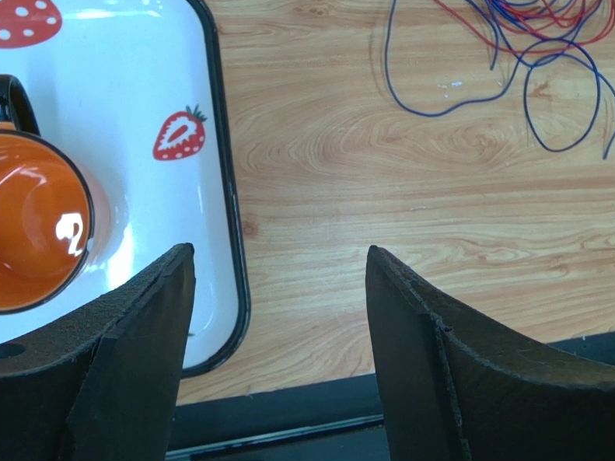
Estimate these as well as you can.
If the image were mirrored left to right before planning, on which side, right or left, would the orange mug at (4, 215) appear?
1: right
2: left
1
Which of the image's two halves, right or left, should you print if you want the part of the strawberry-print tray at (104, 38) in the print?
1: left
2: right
1
